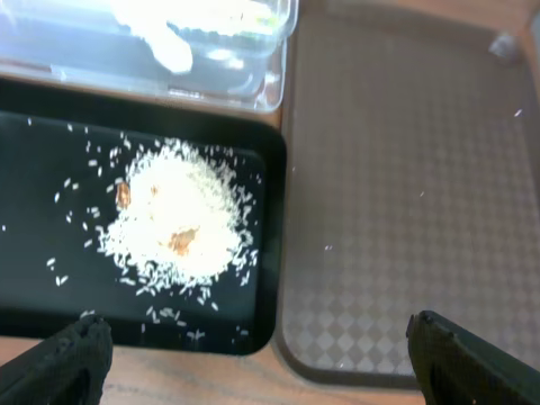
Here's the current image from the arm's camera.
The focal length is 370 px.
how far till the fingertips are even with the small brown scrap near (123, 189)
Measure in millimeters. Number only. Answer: 211
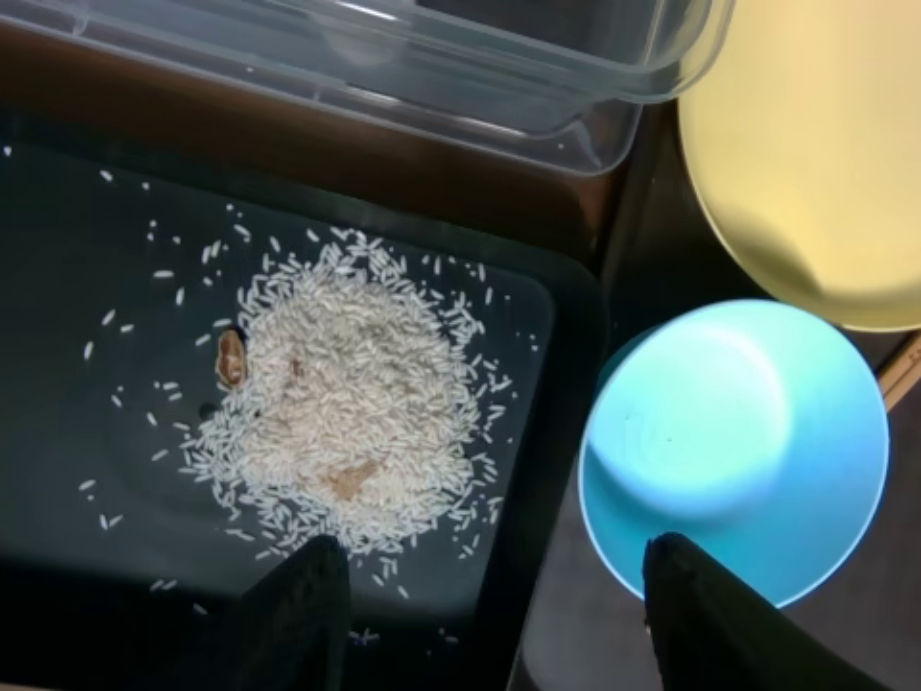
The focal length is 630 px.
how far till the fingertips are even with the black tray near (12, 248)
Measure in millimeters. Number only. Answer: 147
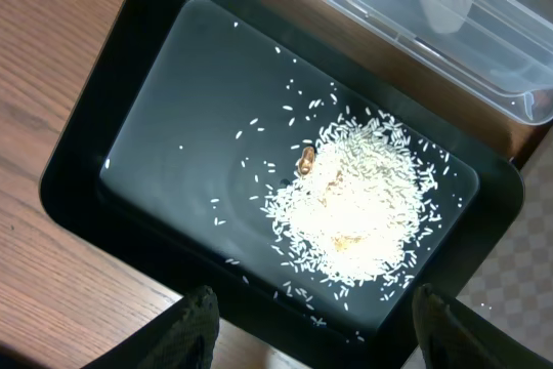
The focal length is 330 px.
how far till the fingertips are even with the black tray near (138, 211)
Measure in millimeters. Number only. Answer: 149
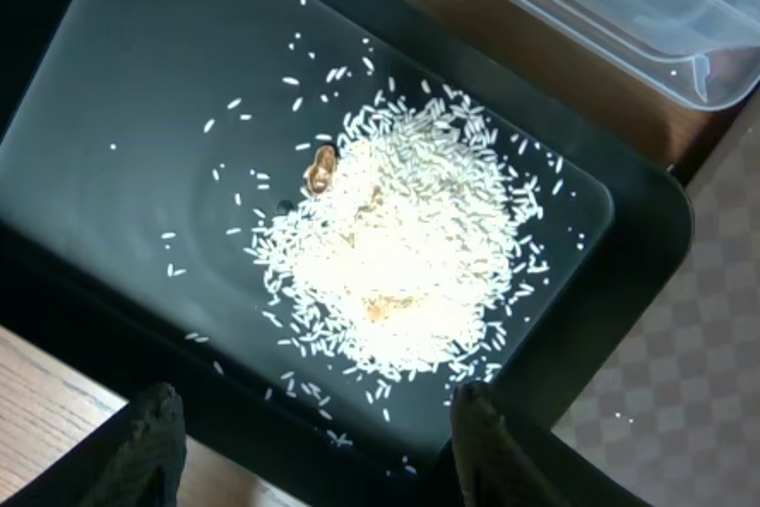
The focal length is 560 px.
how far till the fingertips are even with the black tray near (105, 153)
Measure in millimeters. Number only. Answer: 163
